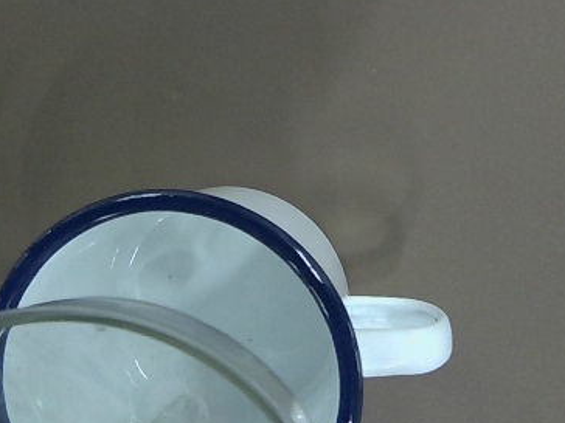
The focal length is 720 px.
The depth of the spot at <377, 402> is 31 centimetres.
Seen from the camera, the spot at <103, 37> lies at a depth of 30 centimetres.
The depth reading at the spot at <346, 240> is 30 centimetres.
